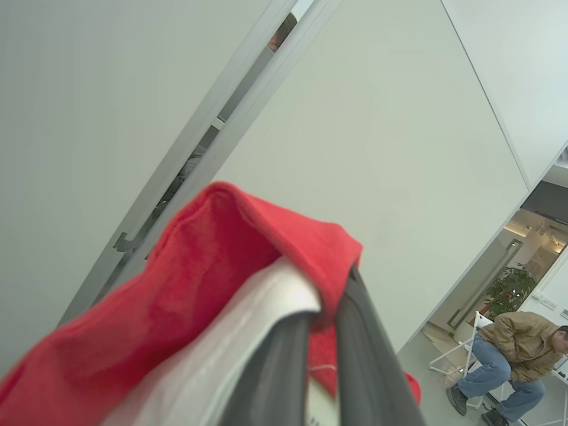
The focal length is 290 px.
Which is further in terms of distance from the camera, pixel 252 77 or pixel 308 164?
pixel 308 164

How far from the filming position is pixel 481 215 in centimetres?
89.7

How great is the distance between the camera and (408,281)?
91.0 centimetres

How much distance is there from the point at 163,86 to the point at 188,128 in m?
0.074

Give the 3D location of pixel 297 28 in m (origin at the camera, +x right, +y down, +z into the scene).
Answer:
(0.023, -0.317, 0.492)

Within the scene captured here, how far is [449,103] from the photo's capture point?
66.0cm

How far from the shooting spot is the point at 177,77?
473 millimetres

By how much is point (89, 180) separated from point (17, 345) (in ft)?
1.168

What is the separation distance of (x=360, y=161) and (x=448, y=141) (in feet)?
0.875

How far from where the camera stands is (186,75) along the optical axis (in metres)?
0.476

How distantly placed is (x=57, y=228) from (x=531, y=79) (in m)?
1.148

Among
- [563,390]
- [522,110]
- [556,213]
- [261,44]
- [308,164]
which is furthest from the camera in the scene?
[556,213]

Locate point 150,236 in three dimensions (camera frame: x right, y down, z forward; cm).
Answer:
(-25.1, 4.6, 57.2)

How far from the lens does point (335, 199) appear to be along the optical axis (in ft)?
2.211

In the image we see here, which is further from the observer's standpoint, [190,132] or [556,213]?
[556,213]

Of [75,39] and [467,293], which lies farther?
[467,293]

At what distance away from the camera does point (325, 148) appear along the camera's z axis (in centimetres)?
60.9

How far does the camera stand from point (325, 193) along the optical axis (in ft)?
2.159

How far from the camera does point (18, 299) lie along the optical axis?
1.740ft

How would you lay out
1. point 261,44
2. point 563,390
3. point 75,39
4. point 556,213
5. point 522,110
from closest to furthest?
point 75,39 → point 261,44 → point 522,110 → point 563,390 → point 556,213

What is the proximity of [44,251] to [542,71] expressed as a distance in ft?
4.021

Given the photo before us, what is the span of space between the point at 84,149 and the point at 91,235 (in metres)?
0.154

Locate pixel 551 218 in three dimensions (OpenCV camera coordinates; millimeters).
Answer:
(3212, 70, 3137)
